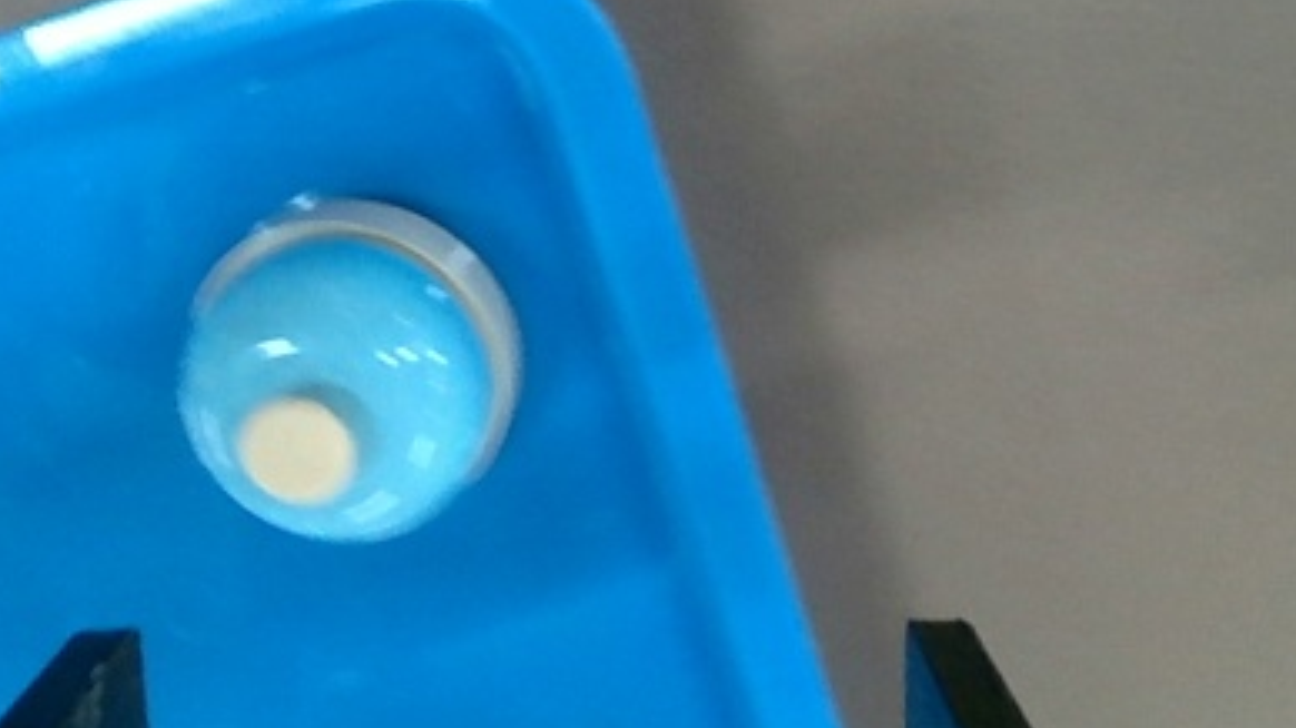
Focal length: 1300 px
(1) Is the breadth of the bell @ x=349, y=375 smaller than 100mm? Yes or no?
Solution: yes
